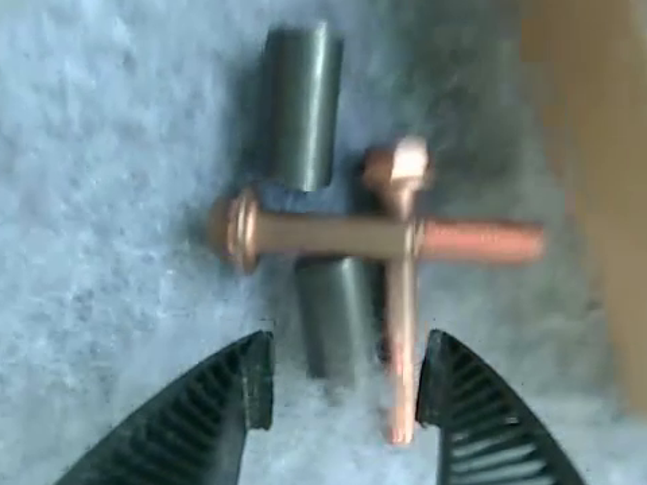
sensor-to-dark metal sleeve at (301,58) distance	13.0 cm
the dark metal sleeve at (301,58) est. width	1.5 cm
the dark metal sleeve at (301,58) long side	3.4 cm
